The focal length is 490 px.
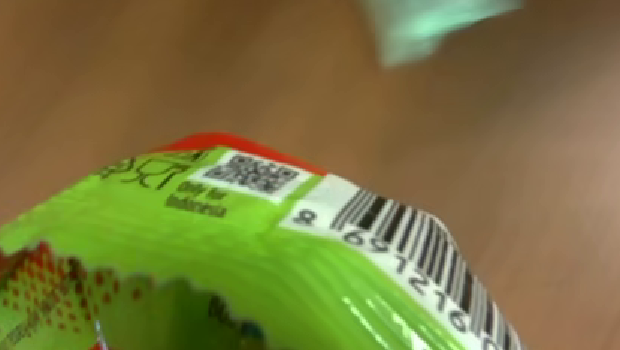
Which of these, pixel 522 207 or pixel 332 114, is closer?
pixel 522 207

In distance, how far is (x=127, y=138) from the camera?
0.442 metres

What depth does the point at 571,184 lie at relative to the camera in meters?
0.376

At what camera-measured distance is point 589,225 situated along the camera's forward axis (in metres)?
0.370

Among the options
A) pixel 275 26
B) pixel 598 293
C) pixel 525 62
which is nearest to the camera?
pixel 598 293

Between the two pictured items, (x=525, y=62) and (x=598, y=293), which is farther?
(x=525, y=62)

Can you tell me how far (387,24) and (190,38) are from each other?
0.594 feet

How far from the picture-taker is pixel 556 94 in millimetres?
386

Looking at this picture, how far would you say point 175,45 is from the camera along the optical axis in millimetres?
447

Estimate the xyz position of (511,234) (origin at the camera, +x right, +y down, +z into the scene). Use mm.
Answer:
(151, 44, 378)

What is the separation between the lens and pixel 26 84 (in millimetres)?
463

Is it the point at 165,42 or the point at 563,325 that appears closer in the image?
the point at 563,325

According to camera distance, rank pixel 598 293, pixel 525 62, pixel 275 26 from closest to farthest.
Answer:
pixel 598 293
pixel 525 62
pixel 275 26

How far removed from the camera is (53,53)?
46.8 cm

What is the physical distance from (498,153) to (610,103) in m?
0.088

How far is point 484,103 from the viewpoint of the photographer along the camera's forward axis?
394 mm

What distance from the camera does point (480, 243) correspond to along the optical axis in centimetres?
38.1

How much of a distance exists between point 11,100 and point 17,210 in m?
0.109

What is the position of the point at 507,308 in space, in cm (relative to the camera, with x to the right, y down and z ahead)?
(14.5, 9.9, 37.2)

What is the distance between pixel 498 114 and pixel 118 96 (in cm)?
33.7

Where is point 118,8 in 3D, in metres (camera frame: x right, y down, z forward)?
(-0.190, -0.165, 0.462)

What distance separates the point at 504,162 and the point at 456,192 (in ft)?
0.140

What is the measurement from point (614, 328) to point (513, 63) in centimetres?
20.6
